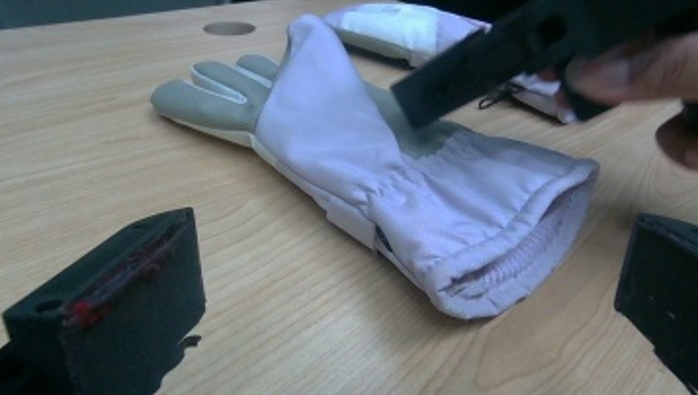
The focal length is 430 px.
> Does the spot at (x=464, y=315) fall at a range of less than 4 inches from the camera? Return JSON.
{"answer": false}
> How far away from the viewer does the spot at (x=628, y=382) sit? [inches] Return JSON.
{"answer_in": 5.4}
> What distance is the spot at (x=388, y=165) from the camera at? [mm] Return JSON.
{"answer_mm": 179}
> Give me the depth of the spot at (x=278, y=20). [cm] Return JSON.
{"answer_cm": 46.6}
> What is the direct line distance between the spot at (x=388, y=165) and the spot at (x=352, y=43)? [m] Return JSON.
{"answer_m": 0.234}
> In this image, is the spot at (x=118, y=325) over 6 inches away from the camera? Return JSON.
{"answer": false}
